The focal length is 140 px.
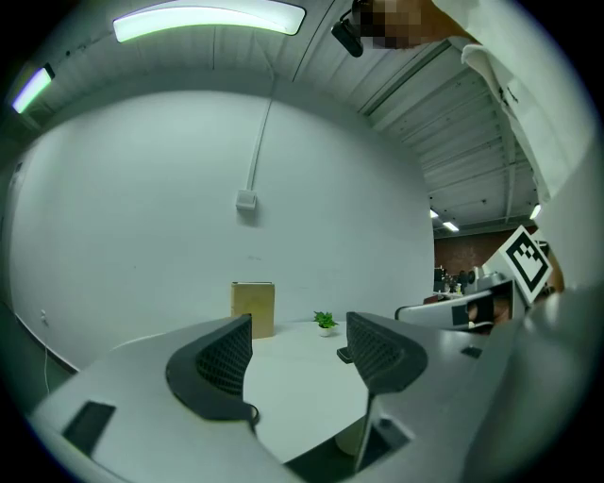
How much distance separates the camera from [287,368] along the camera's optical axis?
34.6 cm

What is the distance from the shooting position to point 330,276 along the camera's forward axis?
0.794m

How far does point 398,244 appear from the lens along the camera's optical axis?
3.481 feet

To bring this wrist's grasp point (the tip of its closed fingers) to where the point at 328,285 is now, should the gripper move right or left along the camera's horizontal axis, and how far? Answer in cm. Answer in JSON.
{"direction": "right", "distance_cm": 14.4}

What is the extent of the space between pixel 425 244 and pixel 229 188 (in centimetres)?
183.6

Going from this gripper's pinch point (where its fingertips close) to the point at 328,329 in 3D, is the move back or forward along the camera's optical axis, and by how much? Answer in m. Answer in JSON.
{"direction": "forward", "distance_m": 0.441}

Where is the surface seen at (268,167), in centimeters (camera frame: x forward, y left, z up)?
(72.0, 18.6, 42.6)

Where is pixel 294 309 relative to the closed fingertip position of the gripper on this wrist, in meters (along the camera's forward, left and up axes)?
(0.592, 0.046, -0.290)

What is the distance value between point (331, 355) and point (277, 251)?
19.88 inches

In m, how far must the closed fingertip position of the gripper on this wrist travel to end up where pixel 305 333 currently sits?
0.588

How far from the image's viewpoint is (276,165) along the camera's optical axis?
2.421ft

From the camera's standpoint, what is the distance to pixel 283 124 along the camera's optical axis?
0.780 metres

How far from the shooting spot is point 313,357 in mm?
411

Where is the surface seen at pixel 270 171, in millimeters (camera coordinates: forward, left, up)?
(722, 175, 403)

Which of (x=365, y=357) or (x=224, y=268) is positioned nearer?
(x=365, y=357)

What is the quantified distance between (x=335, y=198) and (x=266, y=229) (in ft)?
1.552

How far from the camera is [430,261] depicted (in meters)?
1.305

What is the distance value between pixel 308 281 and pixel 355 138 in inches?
48.16

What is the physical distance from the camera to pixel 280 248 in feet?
2.316

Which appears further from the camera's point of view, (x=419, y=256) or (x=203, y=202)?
(x=419, y=256)

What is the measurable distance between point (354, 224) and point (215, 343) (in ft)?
3.083

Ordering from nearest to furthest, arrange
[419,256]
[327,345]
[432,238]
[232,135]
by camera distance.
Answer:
[327,345] → [232,135] → [419,256] → [432,238]

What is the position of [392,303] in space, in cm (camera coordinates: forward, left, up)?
(98.1, -72.1, -47.5)

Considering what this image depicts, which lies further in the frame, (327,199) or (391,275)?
(391,275)

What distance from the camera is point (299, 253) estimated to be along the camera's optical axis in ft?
2.424

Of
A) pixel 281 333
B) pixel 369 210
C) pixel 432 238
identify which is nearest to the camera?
pixel 281 333

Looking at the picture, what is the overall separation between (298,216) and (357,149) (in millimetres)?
825
